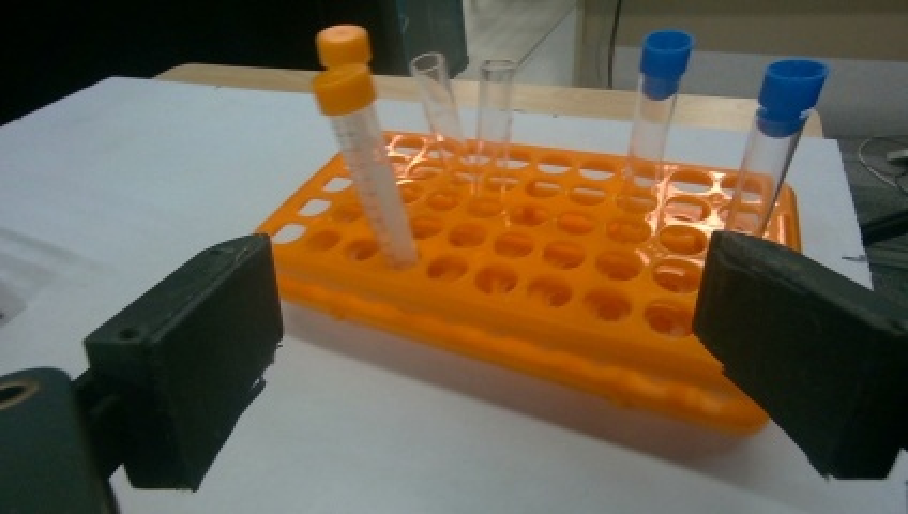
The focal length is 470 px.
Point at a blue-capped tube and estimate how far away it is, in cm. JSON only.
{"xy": [795, 76], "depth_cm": 13.9}
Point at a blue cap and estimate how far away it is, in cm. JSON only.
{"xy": [667, 43], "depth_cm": 16.1}
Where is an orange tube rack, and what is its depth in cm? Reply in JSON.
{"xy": [549, 285], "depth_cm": 18.9}
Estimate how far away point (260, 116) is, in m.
0.468
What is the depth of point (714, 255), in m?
0.083
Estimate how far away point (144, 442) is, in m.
0.061
